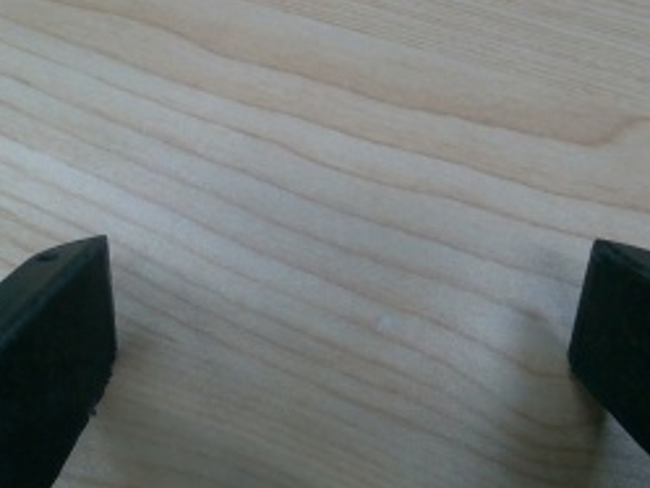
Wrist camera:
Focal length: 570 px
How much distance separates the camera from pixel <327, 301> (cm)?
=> 10.6
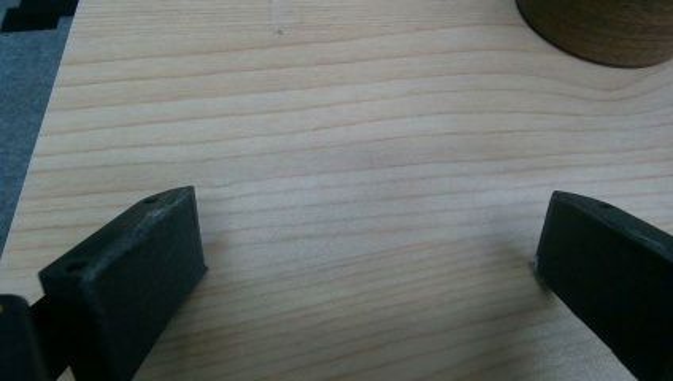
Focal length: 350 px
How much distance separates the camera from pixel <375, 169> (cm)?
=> 11.1
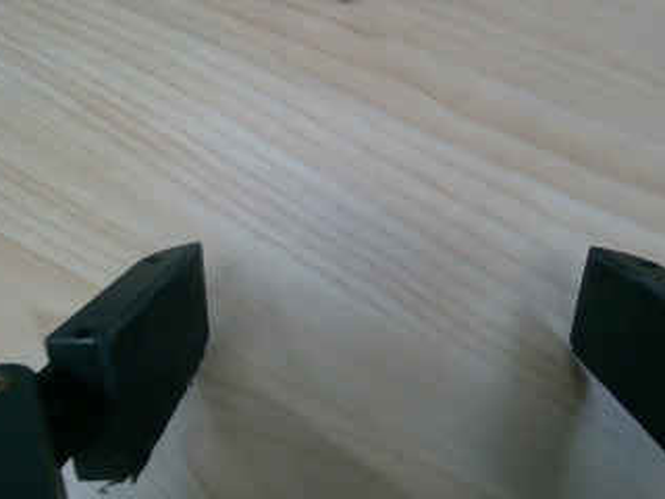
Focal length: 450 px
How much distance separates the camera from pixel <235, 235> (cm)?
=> 11.9
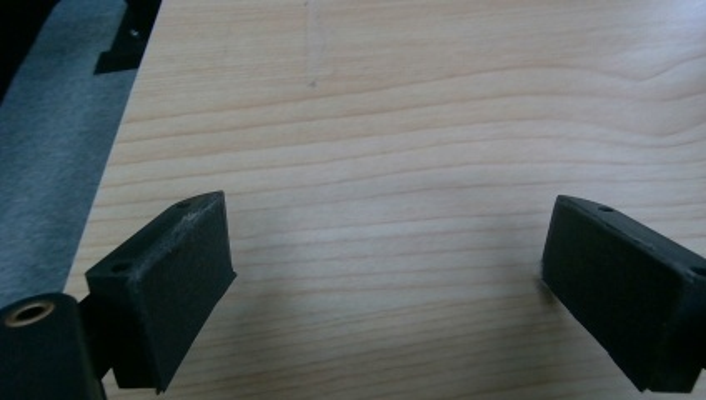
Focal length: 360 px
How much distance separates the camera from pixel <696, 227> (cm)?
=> 10.5
